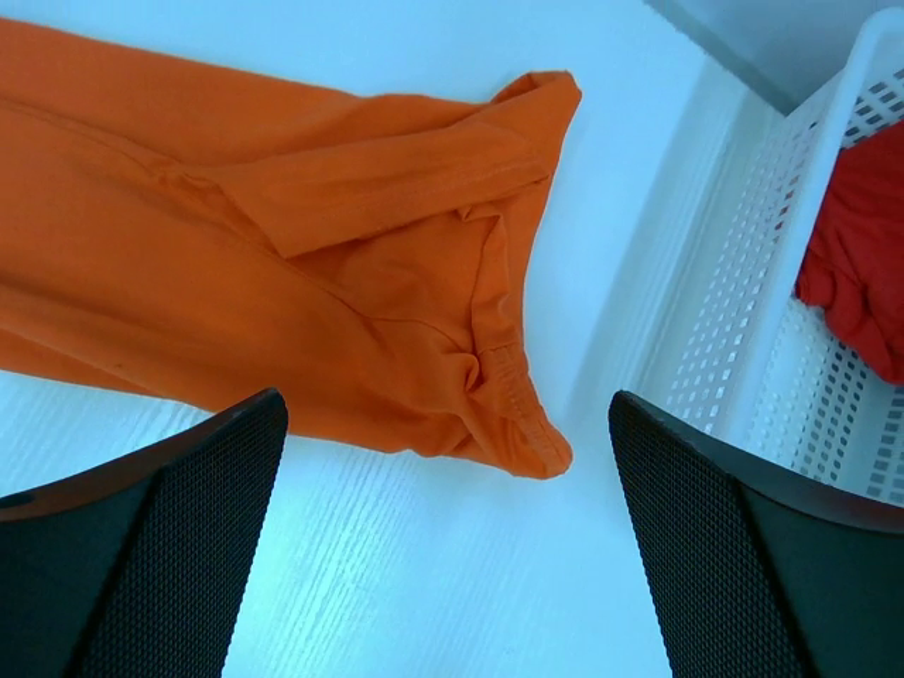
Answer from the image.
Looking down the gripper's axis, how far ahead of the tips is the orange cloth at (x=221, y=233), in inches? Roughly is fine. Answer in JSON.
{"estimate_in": 5}
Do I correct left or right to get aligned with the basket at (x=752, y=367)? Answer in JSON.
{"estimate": "right"}
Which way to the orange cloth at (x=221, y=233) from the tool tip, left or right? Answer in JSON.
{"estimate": "left"}
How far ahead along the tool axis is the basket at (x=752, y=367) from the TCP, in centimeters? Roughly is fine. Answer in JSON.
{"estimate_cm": 7}
